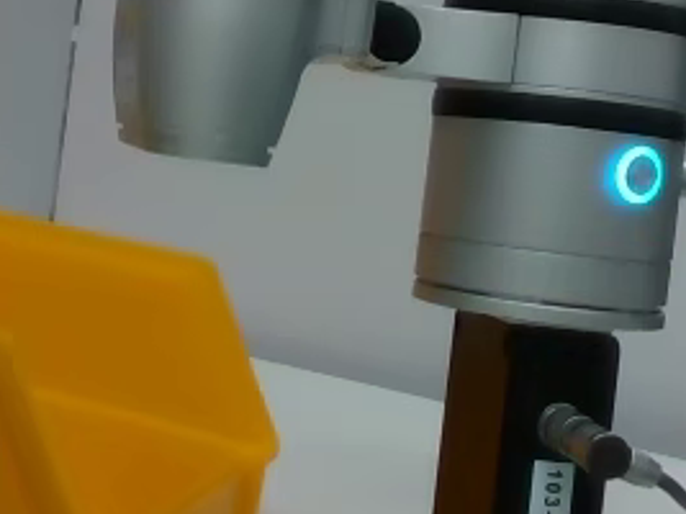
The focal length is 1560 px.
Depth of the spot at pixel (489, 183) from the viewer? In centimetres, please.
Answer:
Roughly 37.4 centimetres.
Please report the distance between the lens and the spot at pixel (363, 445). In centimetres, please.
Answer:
Around 75.3 centimetres.
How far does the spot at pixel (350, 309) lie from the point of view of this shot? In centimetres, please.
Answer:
Looks like 87.5 centimetres.
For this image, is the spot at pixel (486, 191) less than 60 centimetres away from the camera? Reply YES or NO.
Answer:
YES
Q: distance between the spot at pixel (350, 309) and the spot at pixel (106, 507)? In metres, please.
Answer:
About 0.340 metres, straight-line.
